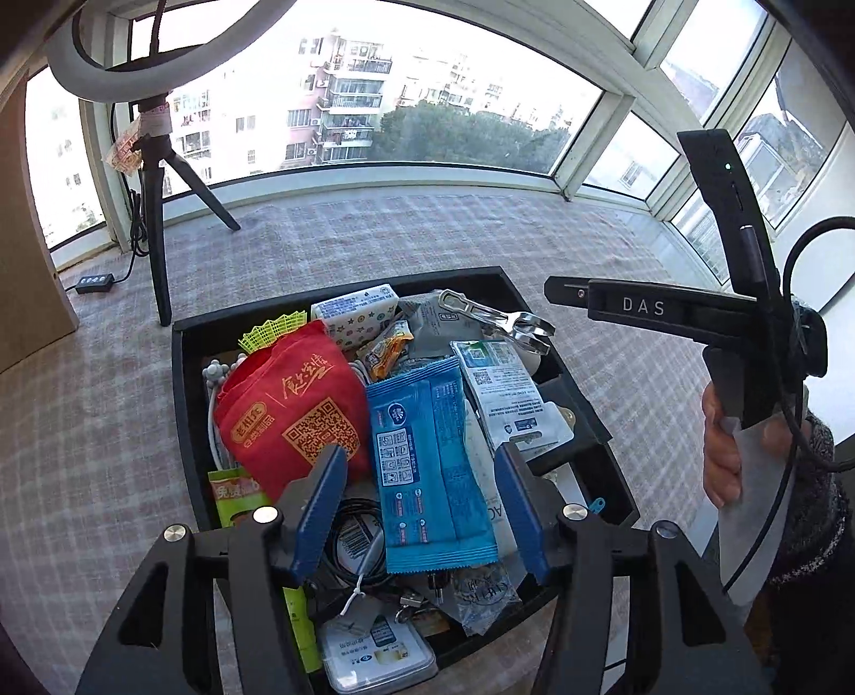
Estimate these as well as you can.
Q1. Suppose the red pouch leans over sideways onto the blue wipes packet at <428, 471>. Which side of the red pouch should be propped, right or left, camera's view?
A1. Right.

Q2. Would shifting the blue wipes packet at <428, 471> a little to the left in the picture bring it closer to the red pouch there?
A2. Yes.

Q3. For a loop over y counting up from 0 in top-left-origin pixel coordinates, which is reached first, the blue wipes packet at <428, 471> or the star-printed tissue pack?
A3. The star-printed tissue pack.

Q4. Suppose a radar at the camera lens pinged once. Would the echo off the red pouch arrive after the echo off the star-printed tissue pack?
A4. No.

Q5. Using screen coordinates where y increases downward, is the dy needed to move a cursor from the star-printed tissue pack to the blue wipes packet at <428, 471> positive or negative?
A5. Positive.

